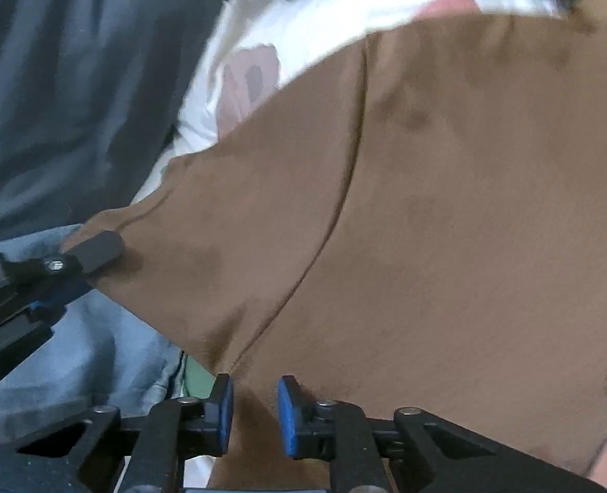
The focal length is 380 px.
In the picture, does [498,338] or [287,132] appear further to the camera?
[287,132]

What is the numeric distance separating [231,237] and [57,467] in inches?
7.64

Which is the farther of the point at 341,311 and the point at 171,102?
the point at 171,102

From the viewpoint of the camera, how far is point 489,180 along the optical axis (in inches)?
6.77

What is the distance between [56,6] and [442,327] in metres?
0.391

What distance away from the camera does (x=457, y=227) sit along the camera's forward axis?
0.171 meters

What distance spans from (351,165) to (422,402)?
0.418ft

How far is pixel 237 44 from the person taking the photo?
0.308 meters

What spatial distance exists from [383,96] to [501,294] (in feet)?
0.417

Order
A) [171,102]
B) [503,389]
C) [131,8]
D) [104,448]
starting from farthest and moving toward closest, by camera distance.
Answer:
[171,102]
[131,8]
[503,389]
[104,448]

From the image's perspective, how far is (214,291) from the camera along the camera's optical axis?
21.0 cm

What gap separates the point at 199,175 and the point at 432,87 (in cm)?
18.8

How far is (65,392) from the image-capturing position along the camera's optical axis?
21.4 cm

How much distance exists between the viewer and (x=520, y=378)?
0.421 ft

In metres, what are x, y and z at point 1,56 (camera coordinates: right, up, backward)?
(-0.263, 0.188, -0.236)

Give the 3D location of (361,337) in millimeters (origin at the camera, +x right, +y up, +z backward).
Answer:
(27, -41, -170)

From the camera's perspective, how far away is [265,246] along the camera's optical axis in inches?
8.60

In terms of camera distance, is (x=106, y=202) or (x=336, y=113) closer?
(x=336, y=113)

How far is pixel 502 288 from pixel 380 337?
5.9 centimetres

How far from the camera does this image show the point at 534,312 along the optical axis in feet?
0.452

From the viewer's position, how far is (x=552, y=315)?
0.436 feet

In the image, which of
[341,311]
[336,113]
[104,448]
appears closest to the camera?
[104,448]

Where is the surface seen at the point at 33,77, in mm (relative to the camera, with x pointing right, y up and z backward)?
(-236, 165, -262)
